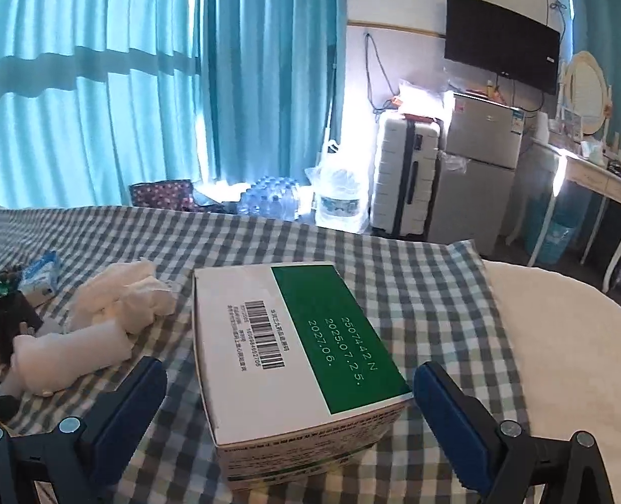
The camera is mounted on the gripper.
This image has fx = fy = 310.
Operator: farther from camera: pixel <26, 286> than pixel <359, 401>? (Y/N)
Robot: Y
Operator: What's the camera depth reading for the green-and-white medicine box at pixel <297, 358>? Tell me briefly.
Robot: Somewhere near 10.7cm.
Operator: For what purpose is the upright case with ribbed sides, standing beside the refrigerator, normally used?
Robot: It is normally used for carrying clothes and personal belongings while travelling.
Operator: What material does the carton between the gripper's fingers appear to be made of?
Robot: It appears to be made of thin printed cardboard.
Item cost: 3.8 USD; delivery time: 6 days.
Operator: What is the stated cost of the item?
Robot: The stated cost of the item is 3.8 USD.
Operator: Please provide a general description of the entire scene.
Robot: The photograph shows a room in which a green and white carton rests on a checked cloth between two dark gripper fingers, with a crumpled pale item and other small objects to the left. In the background are blue-green curtains, a suitcase, a small refrigerator and a wall-mounted screen. A white table with an oval mirror stands at the right.
